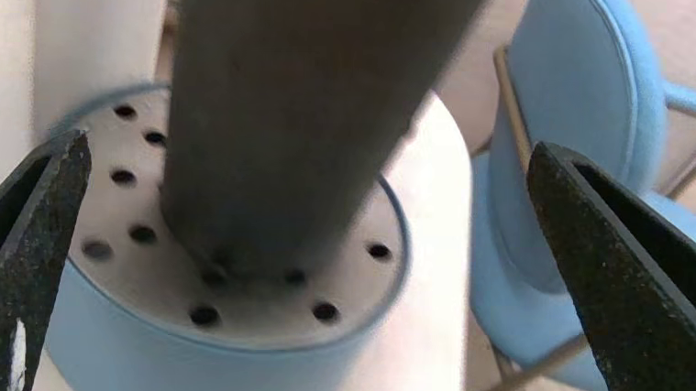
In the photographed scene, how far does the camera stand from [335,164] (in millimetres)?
170

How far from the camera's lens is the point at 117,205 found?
0.20 m

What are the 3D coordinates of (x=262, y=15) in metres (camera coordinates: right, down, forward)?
(-0.020, -0.043, 0.138)

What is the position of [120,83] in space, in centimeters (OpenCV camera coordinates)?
(-8.7, -4.3, 21.5)

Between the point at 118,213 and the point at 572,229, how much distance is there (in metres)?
0.14

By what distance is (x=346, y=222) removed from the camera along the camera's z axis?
0.20 meters

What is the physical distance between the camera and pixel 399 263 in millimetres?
227

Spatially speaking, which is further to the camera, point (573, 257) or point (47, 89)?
point (47, 89)

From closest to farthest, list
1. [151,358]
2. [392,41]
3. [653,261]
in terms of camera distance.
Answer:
[653,261] < [392,41] < [151,358]

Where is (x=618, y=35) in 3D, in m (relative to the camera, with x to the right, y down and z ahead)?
(0.265, -0.160, 0.631)

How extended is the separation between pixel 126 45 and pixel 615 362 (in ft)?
0.58

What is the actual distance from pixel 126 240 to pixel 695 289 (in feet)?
0.50

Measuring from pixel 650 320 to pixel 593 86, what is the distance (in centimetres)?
61.6

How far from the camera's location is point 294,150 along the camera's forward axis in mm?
163

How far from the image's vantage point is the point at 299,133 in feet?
0.52

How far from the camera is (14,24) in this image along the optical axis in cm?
15.1

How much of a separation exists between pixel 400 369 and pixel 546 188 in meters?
0.14

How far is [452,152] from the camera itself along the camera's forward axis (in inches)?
16.20

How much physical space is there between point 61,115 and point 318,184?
0.09 m

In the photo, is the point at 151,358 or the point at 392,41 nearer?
the point at 392,41

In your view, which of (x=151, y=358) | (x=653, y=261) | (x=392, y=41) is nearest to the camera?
(x=653, y=261)

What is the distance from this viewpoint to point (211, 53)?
15.2 centimetres

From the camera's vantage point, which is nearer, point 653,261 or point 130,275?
point 653,261
